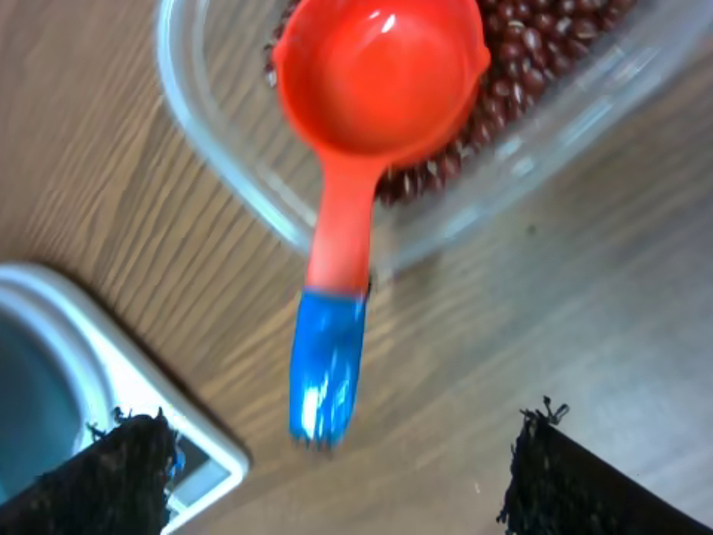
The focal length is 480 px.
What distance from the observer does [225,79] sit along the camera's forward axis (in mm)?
227

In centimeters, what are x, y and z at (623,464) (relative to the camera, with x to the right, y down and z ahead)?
(12.6, 9.3, 22.8)

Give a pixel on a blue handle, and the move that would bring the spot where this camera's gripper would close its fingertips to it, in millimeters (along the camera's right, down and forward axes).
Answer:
(327, 364), offset (-7, -4, 56)

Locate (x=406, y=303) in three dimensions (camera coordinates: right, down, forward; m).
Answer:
(0.024, 0.018, 0.237)

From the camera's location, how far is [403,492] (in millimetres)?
280

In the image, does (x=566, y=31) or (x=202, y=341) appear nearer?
(x=566, y=31)

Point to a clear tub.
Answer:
[219,149]

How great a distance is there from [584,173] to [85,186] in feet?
0.873

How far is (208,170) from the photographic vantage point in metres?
0.248

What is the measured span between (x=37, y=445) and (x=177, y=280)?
0.114m

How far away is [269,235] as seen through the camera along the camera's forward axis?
250mm

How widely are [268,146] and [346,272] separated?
4.28 inches

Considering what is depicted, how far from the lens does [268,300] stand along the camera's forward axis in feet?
0.868

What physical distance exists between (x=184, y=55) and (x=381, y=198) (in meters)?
0.134

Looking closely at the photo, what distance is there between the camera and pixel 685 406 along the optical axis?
0.209 m

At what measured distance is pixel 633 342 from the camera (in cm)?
20.7

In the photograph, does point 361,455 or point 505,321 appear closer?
point 505,321

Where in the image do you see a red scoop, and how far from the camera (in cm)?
(382, 75), 16.4 cm

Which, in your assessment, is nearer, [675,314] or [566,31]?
[566,31]

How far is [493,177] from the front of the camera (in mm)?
140
